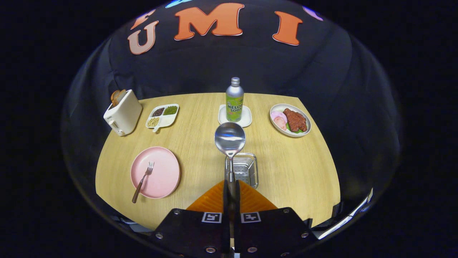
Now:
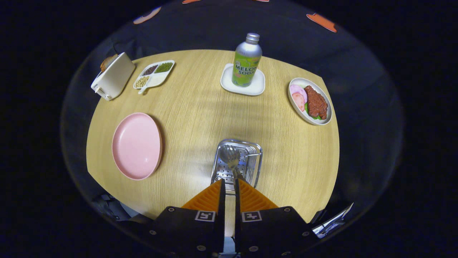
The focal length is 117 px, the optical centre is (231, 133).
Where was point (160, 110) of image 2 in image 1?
[174, 145]
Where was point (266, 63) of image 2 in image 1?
[250, 99]
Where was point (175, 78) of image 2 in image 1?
[182, 119]
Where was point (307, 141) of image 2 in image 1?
[296, 151]
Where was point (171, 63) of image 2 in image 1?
[176, 107]
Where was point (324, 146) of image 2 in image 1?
[312, 151]
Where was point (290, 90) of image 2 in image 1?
[271, 117]
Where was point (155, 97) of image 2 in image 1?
[167, 135]
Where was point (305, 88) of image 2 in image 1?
[283, 111]
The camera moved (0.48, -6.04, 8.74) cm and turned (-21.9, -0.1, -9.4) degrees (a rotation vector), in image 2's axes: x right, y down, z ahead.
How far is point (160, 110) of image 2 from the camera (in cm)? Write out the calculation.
In image 1: (174, 145)
Lens distortion: too large to triangulate
Estimated depth ≈ 29.6 cm
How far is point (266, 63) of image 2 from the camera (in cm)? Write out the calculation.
In image 1: (250, 99)
Lens distortion: too large to triangulate
Estimated depth ≈ 37.8 cm
